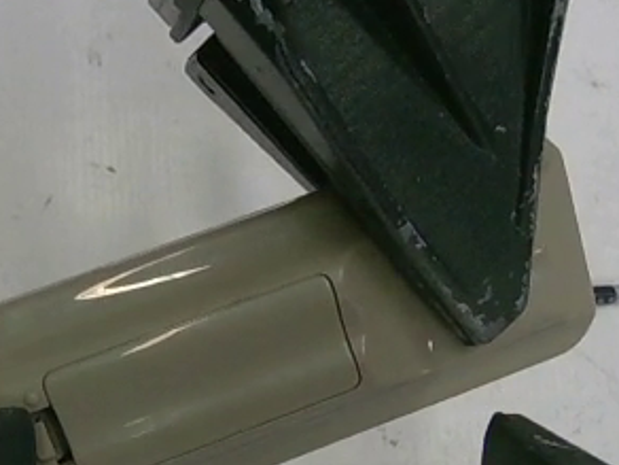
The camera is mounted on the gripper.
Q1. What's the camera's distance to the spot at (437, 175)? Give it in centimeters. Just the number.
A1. 14.7

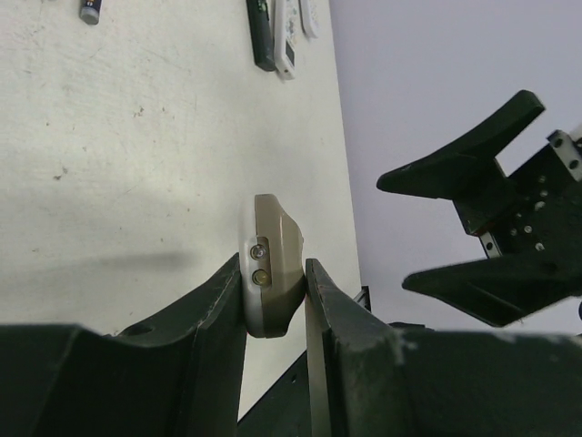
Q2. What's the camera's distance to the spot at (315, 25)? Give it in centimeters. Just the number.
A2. 62.5

